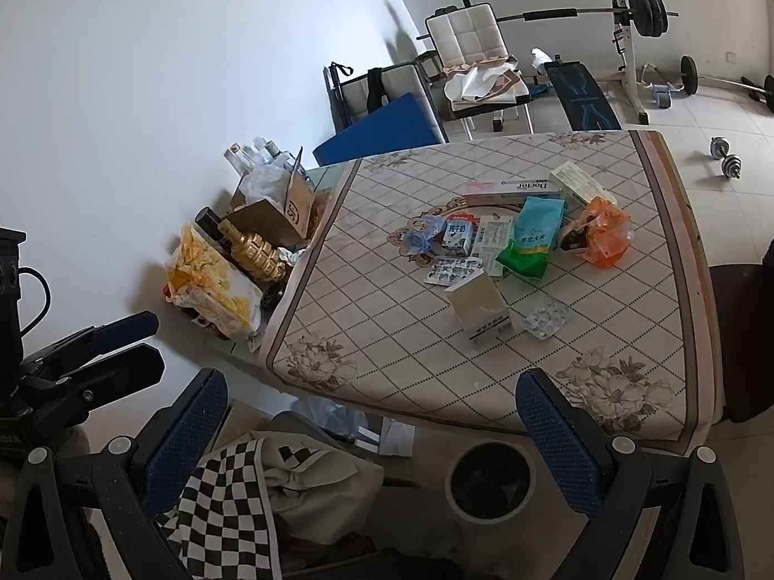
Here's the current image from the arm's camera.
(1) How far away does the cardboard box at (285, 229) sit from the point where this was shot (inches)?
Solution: 32.3 in.
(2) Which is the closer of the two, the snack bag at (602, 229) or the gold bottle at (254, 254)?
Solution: The snack bag is the nearer one.
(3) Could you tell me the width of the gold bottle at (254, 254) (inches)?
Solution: 3.4 in wide.
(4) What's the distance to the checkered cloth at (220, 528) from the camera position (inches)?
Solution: Looks like 23.0 in.
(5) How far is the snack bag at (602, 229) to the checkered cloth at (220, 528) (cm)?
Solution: Approximately 100.6 cm.
